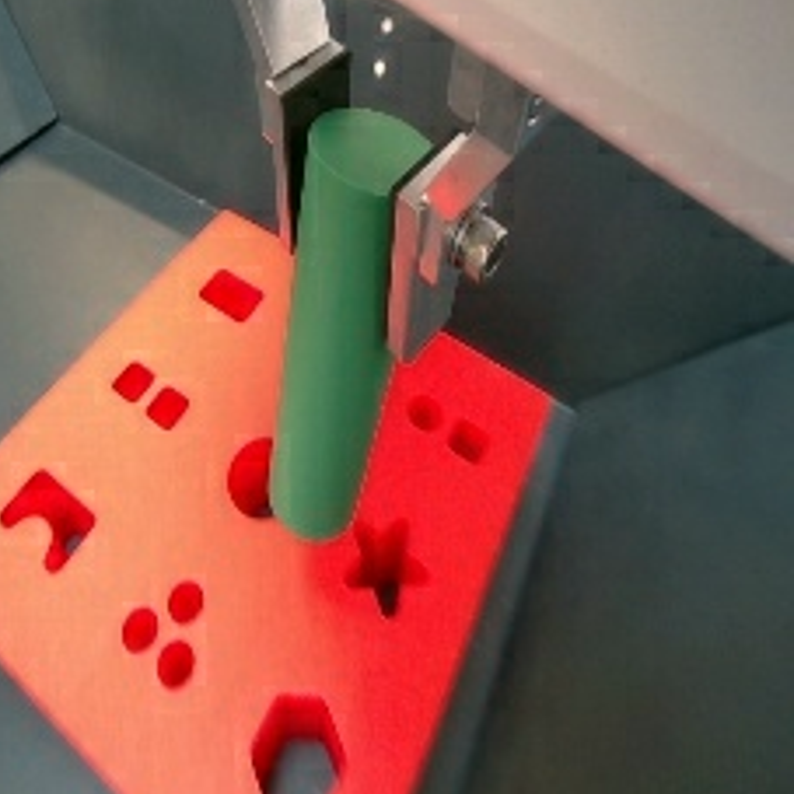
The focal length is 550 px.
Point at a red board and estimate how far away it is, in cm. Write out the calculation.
Location: (120, 554)
Edge pixels: (80, 358), (445, 706)
Size in the image = √((445 − 80)² + (706 − 358)²) = 504 px
Real size ≈ 22.9 cm
Depth = focal length × real size / size in the image = 550 × 22.9 / 504 = 25.0 cm
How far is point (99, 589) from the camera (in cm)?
23.7
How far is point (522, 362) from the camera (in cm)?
36.3
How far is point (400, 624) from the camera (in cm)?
23.3
